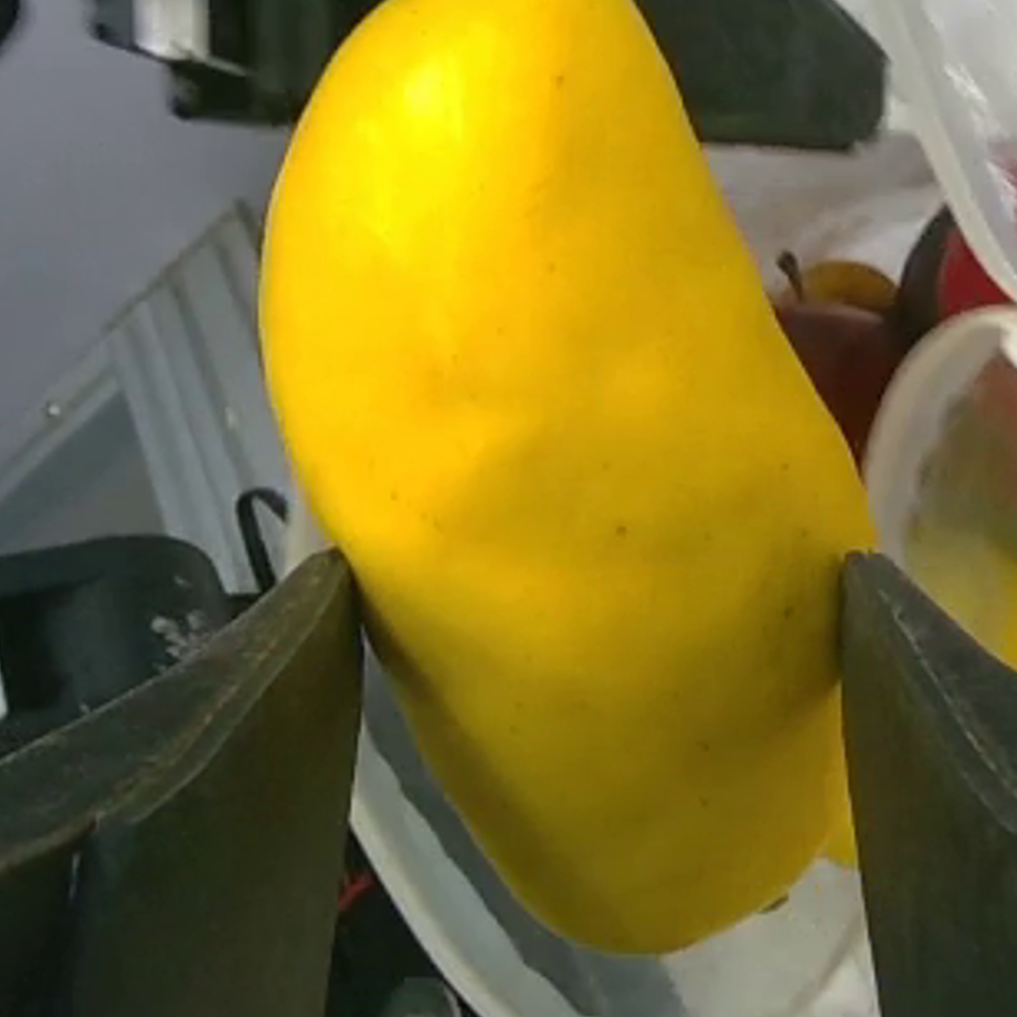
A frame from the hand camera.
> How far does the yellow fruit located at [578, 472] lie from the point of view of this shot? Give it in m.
Roughly 0.125 meters from the viewpoint.
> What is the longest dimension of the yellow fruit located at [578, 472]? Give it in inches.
Around 4.1 inches long.
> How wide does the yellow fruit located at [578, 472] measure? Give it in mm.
Something like 51 millimeters.
